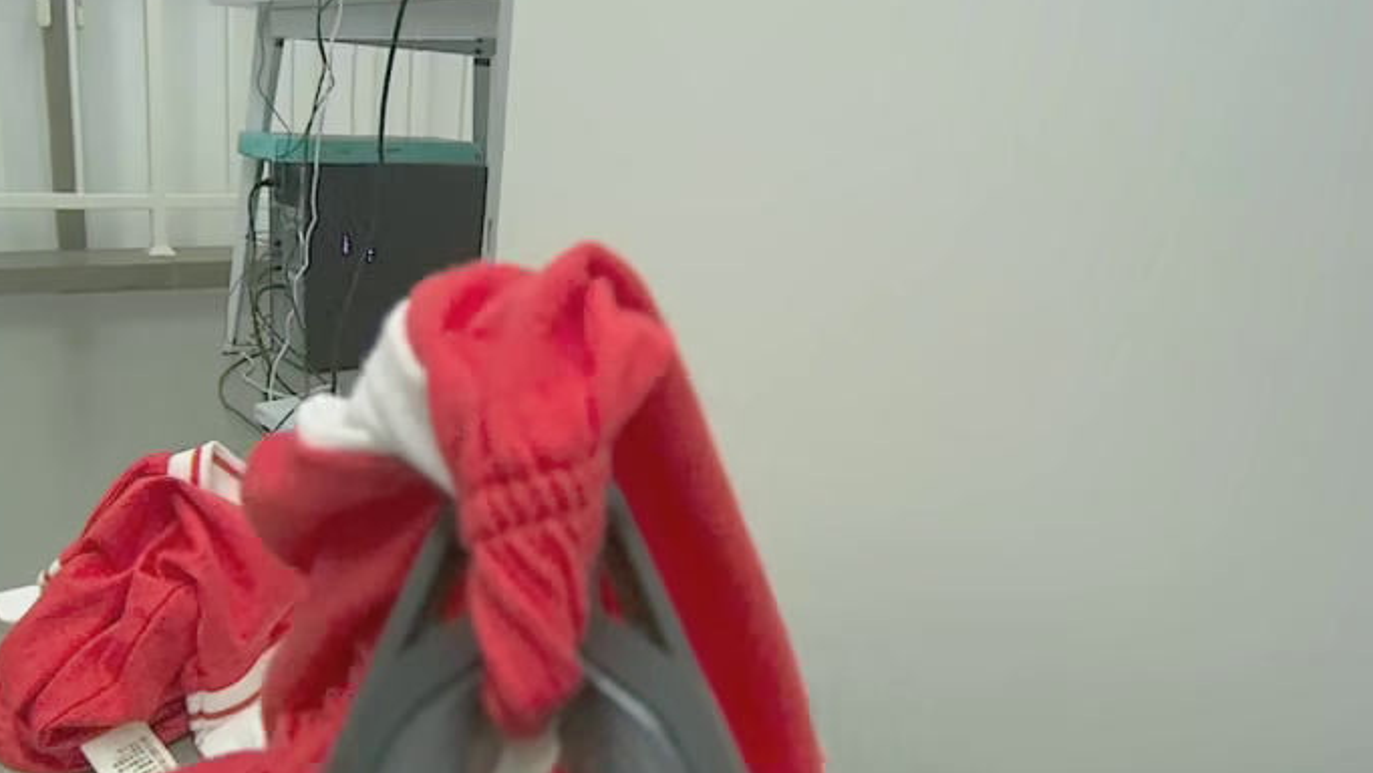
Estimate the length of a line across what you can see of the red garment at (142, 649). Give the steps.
Real size ≈ 7.3 cm
Endpoints: (47, 579), (198, 691)
Size in the image = √((198 - 47)² + (691 - 579)²) = 188 px
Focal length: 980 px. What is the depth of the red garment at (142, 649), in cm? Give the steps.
Depth = focal length · real size / size in the image = 980 · 7.3 / 188 = 38.1 cm
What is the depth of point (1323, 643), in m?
0.484
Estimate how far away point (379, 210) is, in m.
2.025
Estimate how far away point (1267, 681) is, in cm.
50.7
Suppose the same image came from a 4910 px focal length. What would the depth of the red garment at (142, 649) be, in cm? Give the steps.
Depth = focal length · real size / size in the image = 4910 · 7.3 / 188 = 190.7 cm
